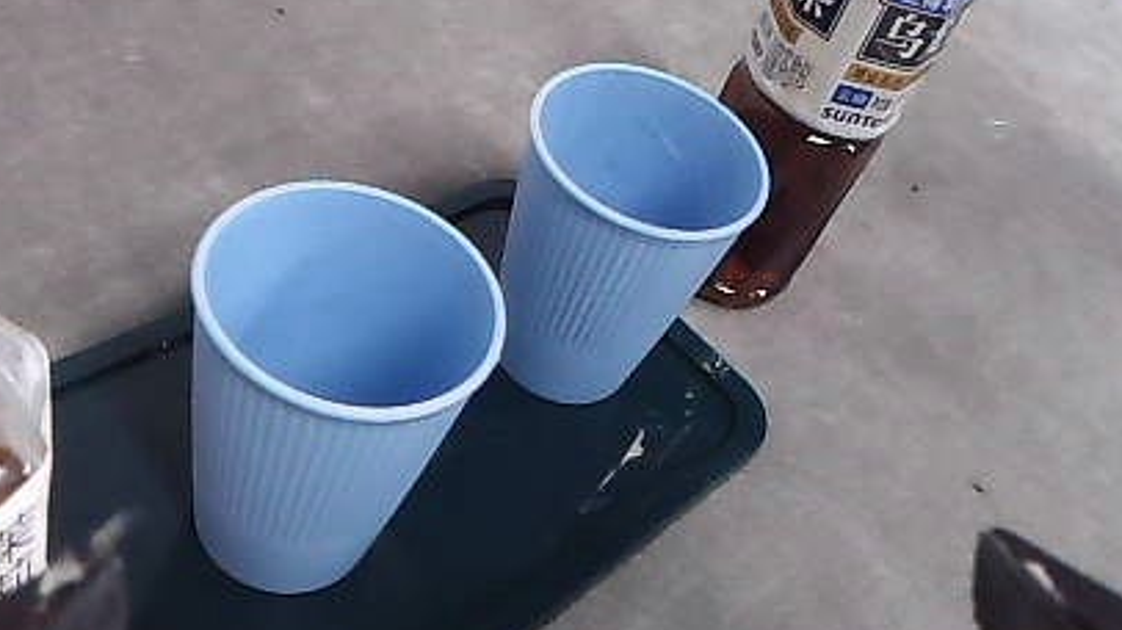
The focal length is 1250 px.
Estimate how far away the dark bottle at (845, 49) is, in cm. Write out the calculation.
True span ≈ 6.2 cm
Edges: (766, 4), (912, 88)
Apparent span = √((912 − 766)² + (88 − 4)²) = 168 px
Distance from the camera = focal length × true span / apparent span = 1250 × 6.2 / 168 = 46.1 cm
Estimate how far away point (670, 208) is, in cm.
46.6
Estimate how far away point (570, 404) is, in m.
0.476
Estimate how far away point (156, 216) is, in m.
0.480
